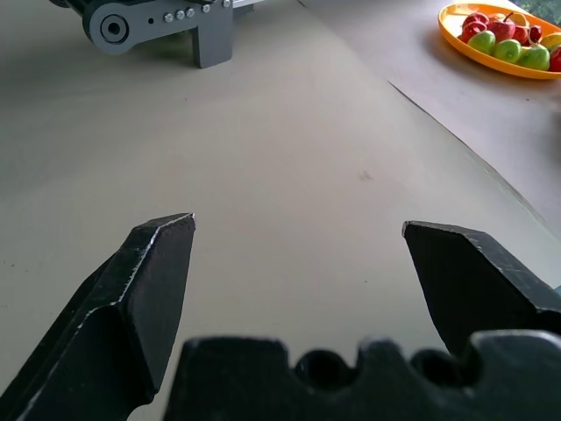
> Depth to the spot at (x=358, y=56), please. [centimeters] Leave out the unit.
41.4
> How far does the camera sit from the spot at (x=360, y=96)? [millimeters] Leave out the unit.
356
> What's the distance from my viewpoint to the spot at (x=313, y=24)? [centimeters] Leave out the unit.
45.4
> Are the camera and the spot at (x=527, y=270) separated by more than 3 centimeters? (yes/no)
Yes
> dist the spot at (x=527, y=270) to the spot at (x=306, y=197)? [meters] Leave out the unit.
0.190
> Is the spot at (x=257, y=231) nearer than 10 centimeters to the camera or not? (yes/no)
No
